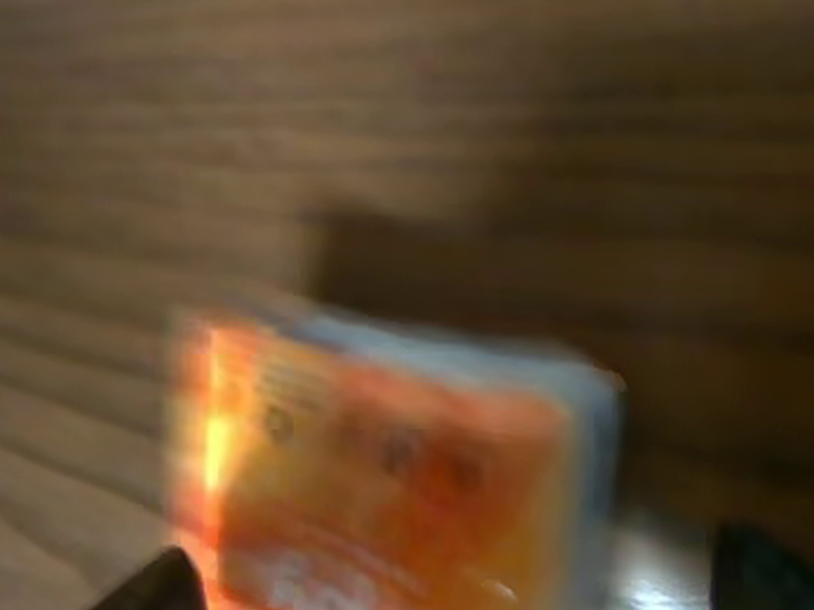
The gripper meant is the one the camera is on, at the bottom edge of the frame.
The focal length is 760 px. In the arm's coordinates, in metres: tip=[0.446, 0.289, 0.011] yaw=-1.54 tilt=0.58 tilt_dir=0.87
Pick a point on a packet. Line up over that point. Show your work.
Packet: pixel (399, 517)
Going straight down, the gripper lands at: (434, 602)
Offset right in the image ~ 0.000 m
Offset up in the image ~ 0.013 m
Image right, in the arm's axes = (cos(yaw), sin(yaw)) = (cos(-1.54), sin(-1.54)) = (0.031, -1.000)
Image up, in the arm's axes = (-sin(yaw), cos(yaw)) = (1.000, 0.031)
Move = offset right * image right + offset up * image up = 0.000 * (0.031, -1.000) + 0.013 * (1.000, 0.031) = (0.013, 0.000) m
Target = tip + move = (0.446, 0.289) + (0.013, 0.000) = (0.459, 0.289) m
Distance to move = sqrt(0.013**2 + 0.000**2) = 0.013 m
Lined up to begin with (within 0.02 m)? 0.013 < 0.02, so yes
